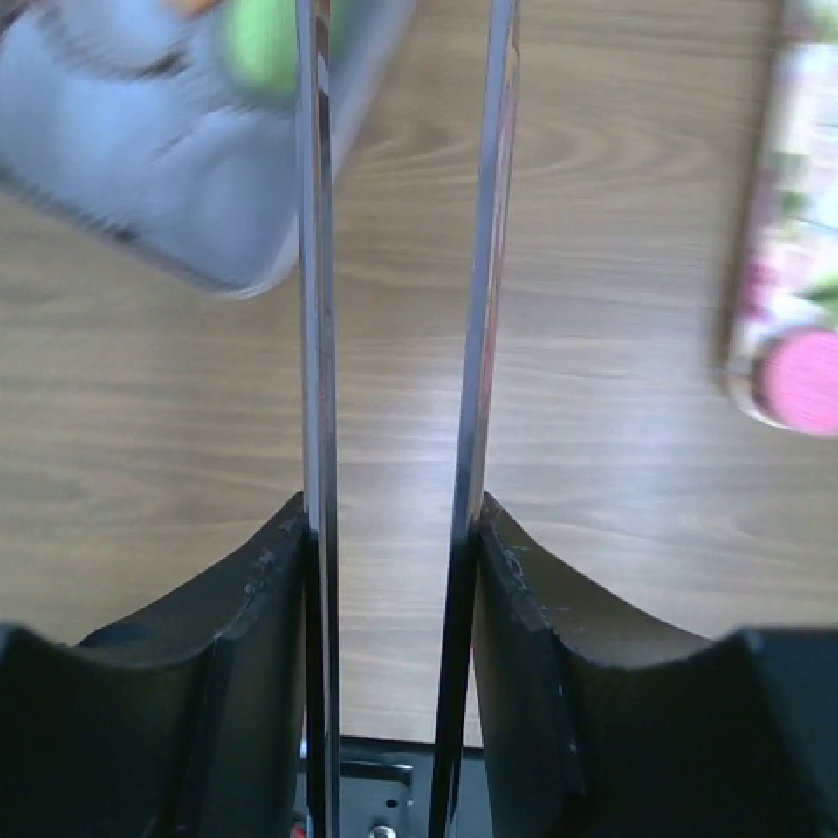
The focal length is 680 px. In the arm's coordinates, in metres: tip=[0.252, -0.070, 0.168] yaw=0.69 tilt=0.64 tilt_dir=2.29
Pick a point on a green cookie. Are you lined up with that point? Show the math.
Green cookie: at (252, 68)
Where the gripper would land if lowered vertically: (403, 376)
Offset right in the image ≈ -0.054 m
Offset up in the image ≈ 0.120 m
Image right, in the arm's axes = (cos(yaw), sin(yaw)) = (cos(0.69), sin(0.69)) = (0.771, 0.637)
Image up, in the arm's axes = (-sin(yaw), cos(yaw)) = (-0.637, 0.771)
Move = offset right · image right + offset up · image up = -0.054 · (0.771, 0.637) + 0.120 · (-0.637, 0.771) = (-0.118, 0.058) m
New position = tip + move = (0.252, -0.070) + (-0.118, 0.058) = (0.134, -0.012) m
Length of the move = √((-0.118)² + 0.058²) = 0.131 m
Lined up (within 0.02 m)? 0.131 ≥ 0.02, so no
